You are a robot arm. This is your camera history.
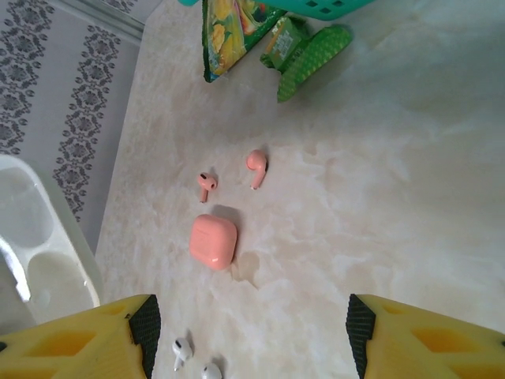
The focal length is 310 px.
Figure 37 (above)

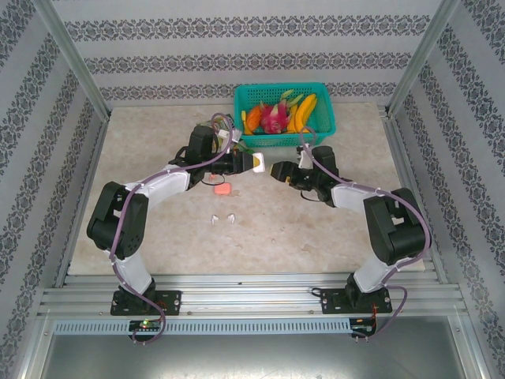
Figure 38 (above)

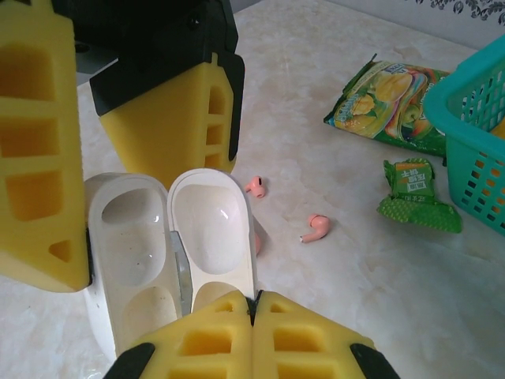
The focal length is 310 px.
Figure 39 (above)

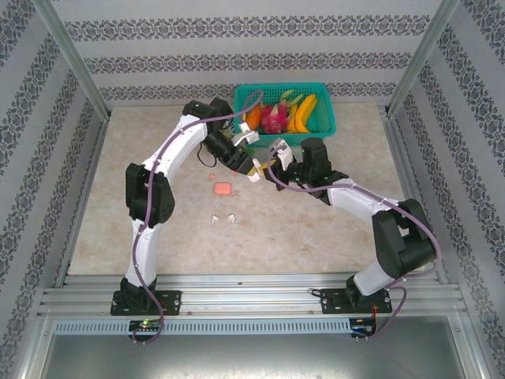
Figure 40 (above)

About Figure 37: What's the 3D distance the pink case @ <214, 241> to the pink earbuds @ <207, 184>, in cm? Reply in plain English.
The distance of the pink case @ <214, 241> from the pink earbuds @ <207, 184> is about 7 centimetres.
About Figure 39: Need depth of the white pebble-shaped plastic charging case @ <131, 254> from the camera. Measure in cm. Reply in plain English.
The camera depth at the white pebble-shaped plastic charging case @ <131, 254> is 8 centimetres.
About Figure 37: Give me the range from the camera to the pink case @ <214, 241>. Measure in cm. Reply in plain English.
The range from the camera to the pink case @ <214, 241> is 26 centimetres.
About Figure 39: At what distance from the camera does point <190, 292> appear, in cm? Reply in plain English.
Relative to the camera, point <190, 292> sits at a depth of 9 centimetres.
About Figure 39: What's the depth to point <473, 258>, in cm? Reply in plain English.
The camera depth at point <473, 258> is 24 centimetres.
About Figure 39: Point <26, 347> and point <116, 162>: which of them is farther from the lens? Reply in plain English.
Between point <26, 347> and point <116, 162>, the object deeper in the scene is point <116, 162>.
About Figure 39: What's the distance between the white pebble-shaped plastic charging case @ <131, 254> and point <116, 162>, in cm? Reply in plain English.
Measured point to point, the white pebble-shaped plastic charging case @ <131, 254> and point <116, 162> are 36 centimetres apart.
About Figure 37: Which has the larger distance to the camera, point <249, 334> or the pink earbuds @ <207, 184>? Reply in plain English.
Comparing the pink earbuds @ <207, 184> and point <249, 334>, the more distant object is the pink earbuds @ <207, 184>.
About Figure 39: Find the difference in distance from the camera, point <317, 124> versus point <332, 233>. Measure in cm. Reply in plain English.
Taking point <332, 233> as the reference, point <317, 124> is farther away by 10 centimetres.
